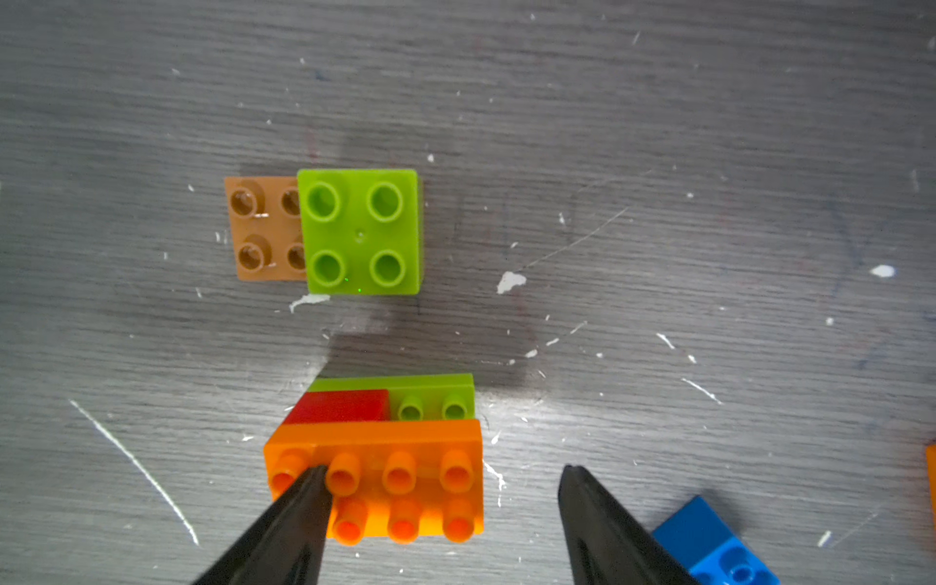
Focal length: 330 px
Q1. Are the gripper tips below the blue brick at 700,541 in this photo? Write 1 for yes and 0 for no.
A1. 0

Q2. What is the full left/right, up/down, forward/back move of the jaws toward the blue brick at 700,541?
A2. 3.8 in right; 2.0 in down; 0.5 in forward

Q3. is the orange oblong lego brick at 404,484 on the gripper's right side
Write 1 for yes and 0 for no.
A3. 0

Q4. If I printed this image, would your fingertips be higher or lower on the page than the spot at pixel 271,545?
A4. higher

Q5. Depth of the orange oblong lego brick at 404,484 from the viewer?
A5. approx. 3.5 in

